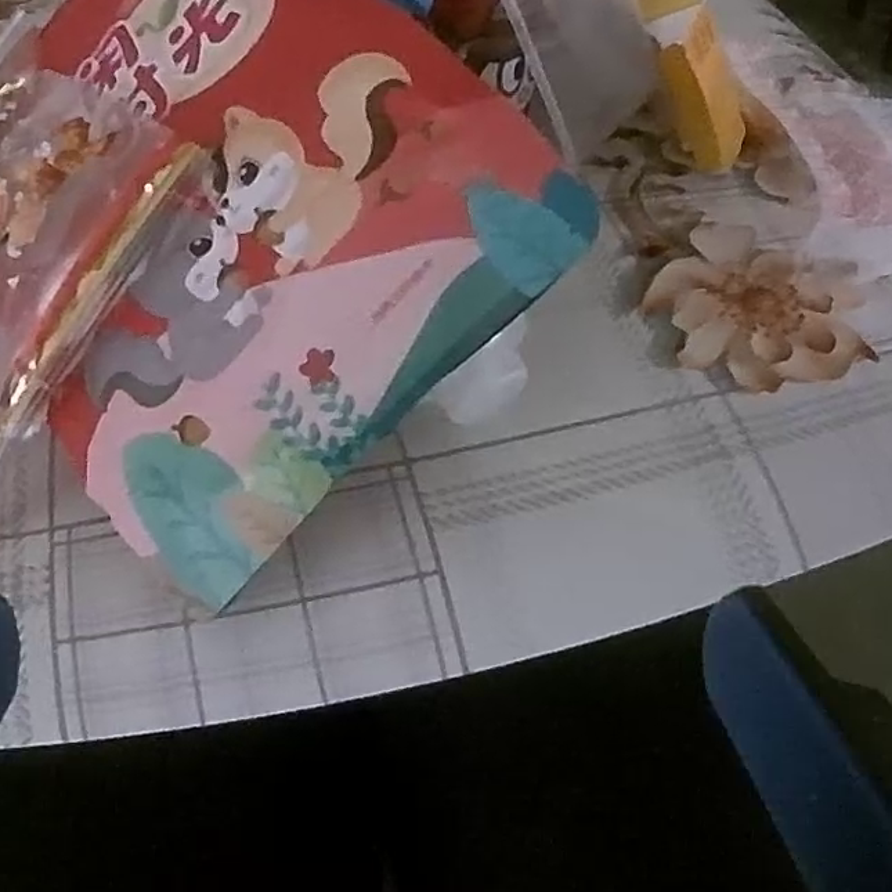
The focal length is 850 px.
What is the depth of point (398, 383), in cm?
18.4
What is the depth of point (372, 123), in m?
0.20
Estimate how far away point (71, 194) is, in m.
0.21
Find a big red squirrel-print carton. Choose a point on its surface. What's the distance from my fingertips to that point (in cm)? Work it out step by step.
Where the fingertips would meet: pixel (349, 588), depth ≈ 13.1 cm
Big red squirrel-print carton: pixel (386, 212), depth ≈ 19.0 cm
Forward = object depth − fingertip depth = 19.0 − 13.1 = 5.9 cm
Right of the fingertips ≈ 0.8 cm
Down from the fingertips ≈ -7.0 cm
Straight-line distance = √(forward² + right² + down²) = √(5.9² + 0.8² + (-7.0)²) = 9.2 cm
